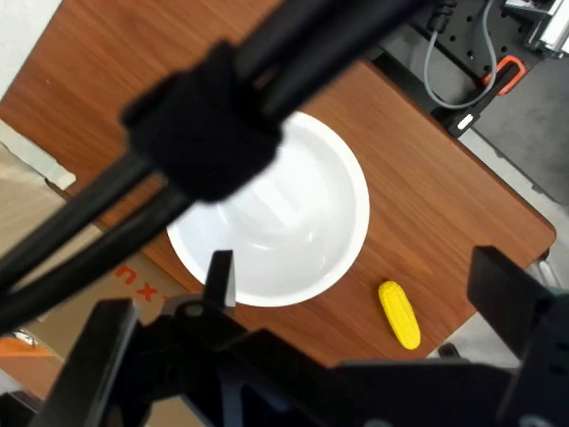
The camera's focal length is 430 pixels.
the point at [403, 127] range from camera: 49.5 cm
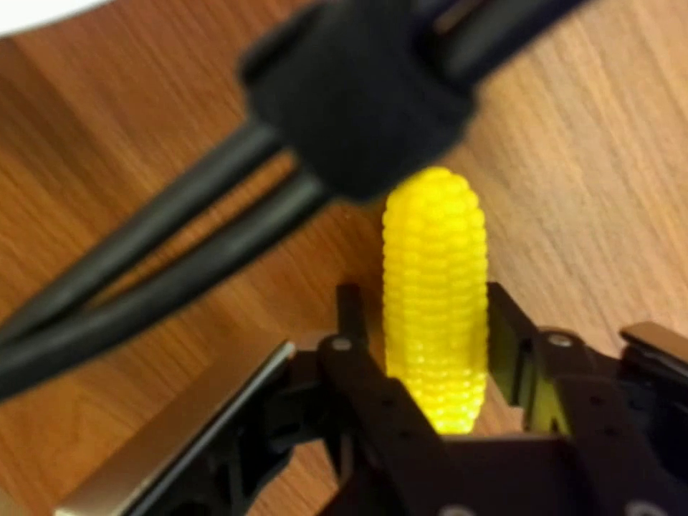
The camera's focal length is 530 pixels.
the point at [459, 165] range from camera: 16.9 cm
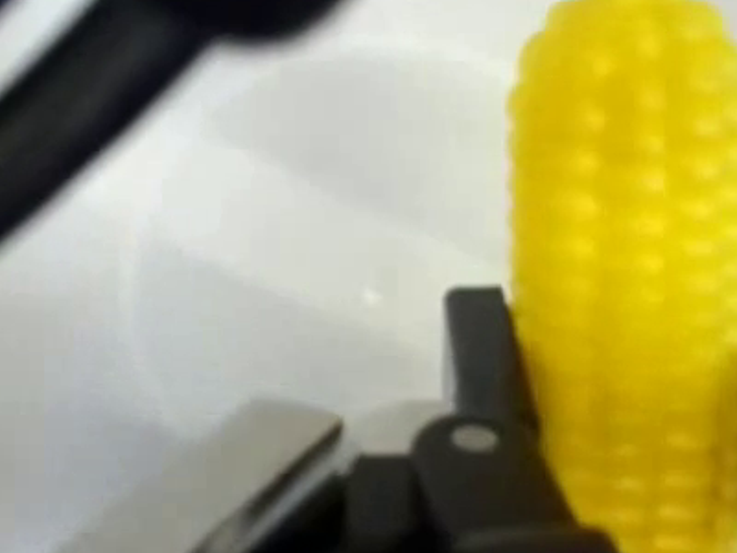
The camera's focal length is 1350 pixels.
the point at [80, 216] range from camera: 23.1 cm
